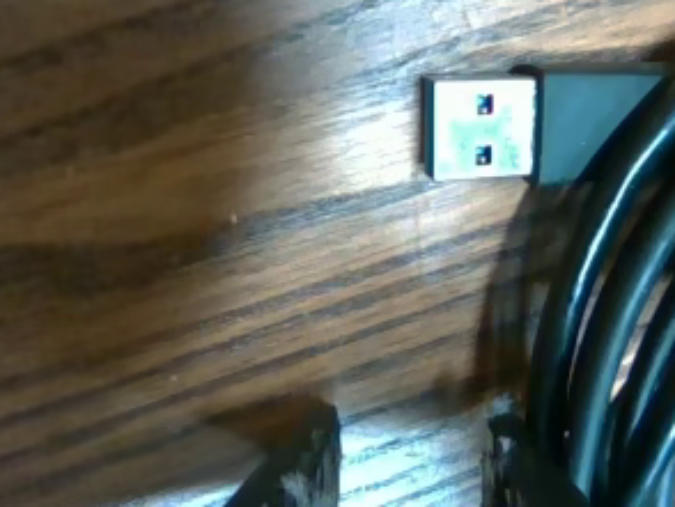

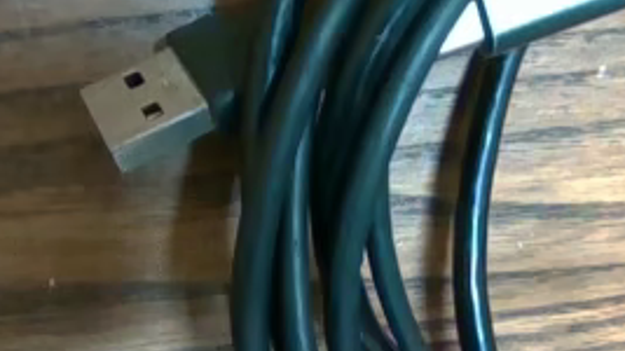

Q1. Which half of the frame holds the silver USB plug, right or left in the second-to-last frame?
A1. Right.

